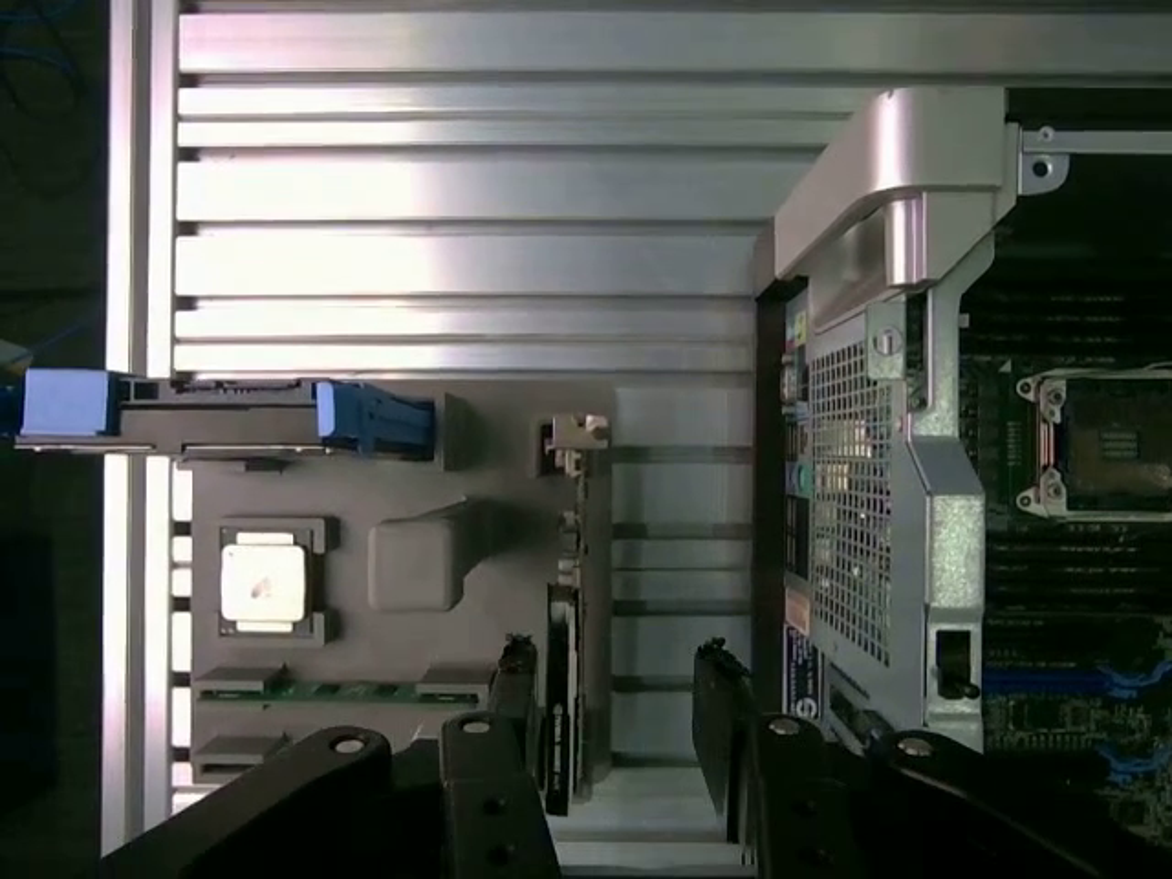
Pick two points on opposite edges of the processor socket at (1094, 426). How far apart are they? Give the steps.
Physical size: about 7.4 cm
Endpoints: (1094, 370), (1094, 520)
Size in pixels = 520 - 370 = 150 px
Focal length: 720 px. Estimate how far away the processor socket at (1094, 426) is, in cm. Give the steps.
Depth = focal length * physical size / size in pixels = 720 * 7.4 / 150 = 35.5 cm
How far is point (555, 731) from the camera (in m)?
0.30
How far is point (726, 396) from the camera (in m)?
0.38
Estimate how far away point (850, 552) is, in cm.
27.1
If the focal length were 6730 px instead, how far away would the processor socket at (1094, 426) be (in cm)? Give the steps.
Depth = focal length * physical size / size in pixels = 6730 * 7.4 / 150 = 332.0 cm
